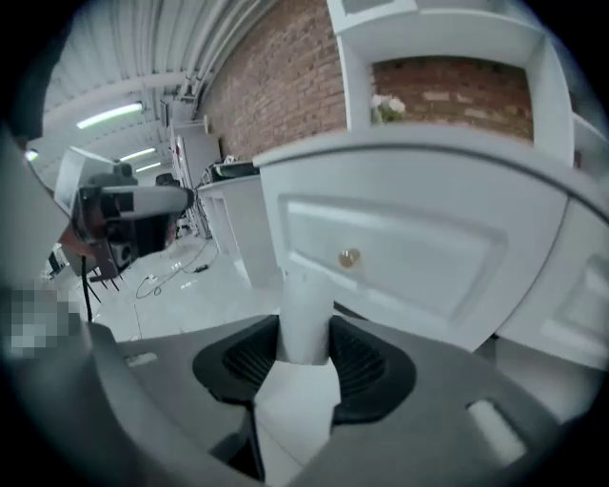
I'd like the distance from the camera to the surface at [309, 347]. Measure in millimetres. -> 90 mm
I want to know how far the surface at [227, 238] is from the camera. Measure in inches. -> 43.1 in
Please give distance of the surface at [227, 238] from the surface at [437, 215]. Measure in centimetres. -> 124.8 cm
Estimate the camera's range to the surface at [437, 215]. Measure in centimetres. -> 10.5 cm
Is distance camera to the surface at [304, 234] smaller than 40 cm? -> yes
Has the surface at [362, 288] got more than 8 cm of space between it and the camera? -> yes
